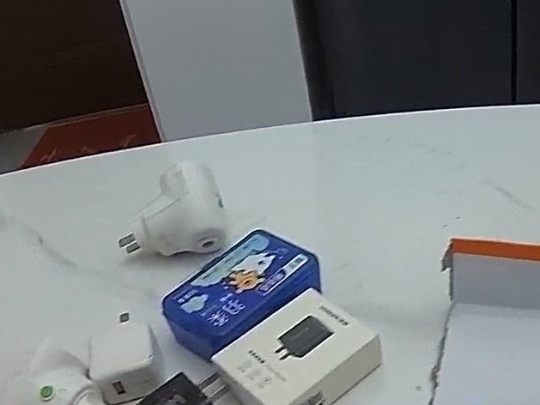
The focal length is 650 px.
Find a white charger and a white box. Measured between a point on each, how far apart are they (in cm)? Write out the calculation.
White charger: pixel (187, 219), depth ≈ 44.0 cm
White box: pixel (301, 359), depth ≈ 34.5 cm
Offset across the image ≈ 11.8 cm
Depth offset = 44.0 - 34.5 = 9.5 cm
Straight-line distance = sqrt(offset across the image^2 + depth offset^2) = sqrt(11.8^2 + 9.5^2) = 15.1 cm
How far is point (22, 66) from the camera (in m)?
2.213
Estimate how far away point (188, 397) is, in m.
0.342
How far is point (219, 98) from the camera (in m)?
1.347
